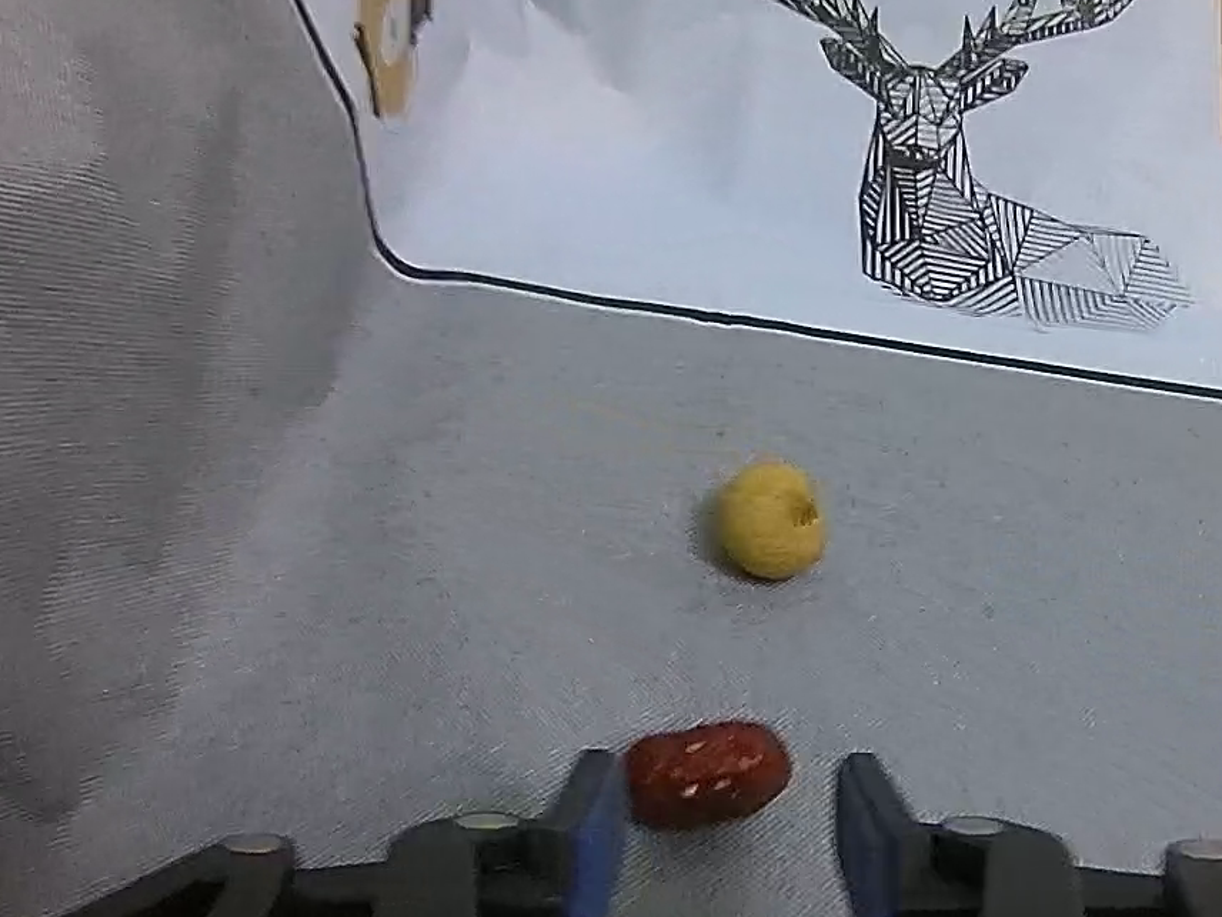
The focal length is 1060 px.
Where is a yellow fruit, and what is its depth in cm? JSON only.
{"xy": [770, 519], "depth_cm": 24.7}
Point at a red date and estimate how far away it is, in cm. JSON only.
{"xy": [705, 776], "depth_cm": 20.0}
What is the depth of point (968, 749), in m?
0.230
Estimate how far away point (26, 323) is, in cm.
15.8
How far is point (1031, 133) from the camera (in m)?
0.382
